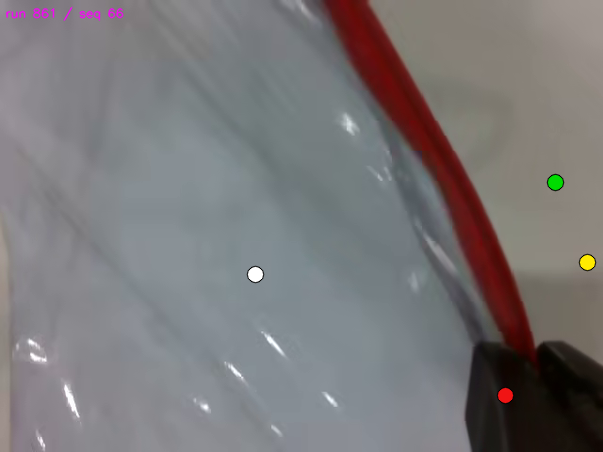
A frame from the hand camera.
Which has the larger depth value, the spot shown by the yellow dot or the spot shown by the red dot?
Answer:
the spot shown by the yellow dot
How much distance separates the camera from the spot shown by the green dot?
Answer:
20.4 centimeters
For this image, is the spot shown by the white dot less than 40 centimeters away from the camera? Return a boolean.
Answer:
true
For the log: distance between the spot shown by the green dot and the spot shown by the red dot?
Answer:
12.5 centimeters
